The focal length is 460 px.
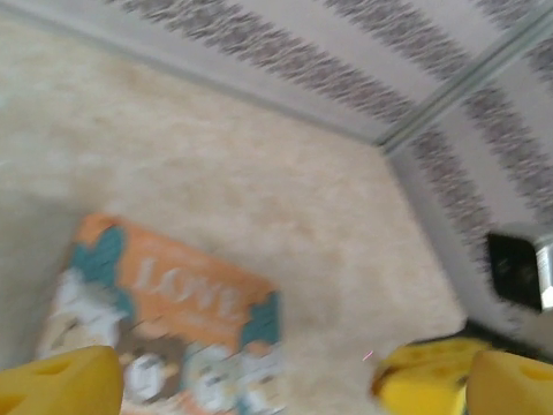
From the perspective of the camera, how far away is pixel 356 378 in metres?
0.510

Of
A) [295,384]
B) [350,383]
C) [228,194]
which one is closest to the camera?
[295,384]

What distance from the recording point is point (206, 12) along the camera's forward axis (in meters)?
0.590

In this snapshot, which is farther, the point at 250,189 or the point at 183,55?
the point at 183,55

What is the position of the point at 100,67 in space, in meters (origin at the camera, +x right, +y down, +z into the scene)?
(-0.200, -0.160, 0.521)

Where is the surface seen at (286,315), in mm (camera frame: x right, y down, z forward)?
(11, 117, 494)

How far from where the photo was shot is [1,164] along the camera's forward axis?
1.239ft

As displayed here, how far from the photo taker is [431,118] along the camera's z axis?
92.0 cm

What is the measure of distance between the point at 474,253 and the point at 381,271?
0.265 m

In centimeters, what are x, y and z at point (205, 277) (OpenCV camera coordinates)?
(-5.5, 5.4, 35.4)

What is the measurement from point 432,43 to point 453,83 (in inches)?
5.25

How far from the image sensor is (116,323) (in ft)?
0.942

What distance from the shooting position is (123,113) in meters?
0.502

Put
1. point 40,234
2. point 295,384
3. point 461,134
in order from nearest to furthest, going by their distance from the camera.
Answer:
1. point 40,234
2. point 295,384
3. point 461,134

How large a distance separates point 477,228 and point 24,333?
29.84 inches

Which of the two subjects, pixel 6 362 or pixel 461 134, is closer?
pixel 6 362

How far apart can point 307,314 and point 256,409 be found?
20.7cm

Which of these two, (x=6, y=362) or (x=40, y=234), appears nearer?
(x=6, y=362)

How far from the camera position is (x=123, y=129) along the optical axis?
48.9 centimetres

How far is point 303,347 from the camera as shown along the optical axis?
0.484 meters

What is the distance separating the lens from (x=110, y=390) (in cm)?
9.0

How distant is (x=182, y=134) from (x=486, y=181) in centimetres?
58.2

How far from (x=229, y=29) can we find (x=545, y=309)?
1.768 feet
